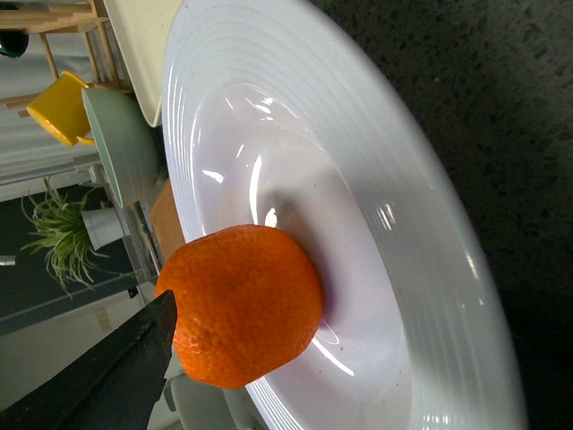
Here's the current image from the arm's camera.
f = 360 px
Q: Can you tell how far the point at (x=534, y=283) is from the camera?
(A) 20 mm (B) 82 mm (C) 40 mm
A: (B)
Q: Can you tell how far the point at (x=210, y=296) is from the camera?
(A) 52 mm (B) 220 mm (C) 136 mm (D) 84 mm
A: (C)
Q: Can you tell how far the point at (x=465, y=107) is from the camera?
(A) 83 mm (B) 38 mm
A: (A)
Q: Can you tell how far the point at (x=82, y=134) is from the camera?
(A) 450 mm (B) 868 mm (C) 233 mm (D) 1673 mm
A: (A)
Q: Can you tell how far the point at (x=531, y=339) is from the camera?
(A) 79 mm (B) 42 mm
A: (A)
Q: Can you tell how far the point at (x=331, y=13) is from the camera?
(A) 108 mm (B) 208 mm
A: (A)
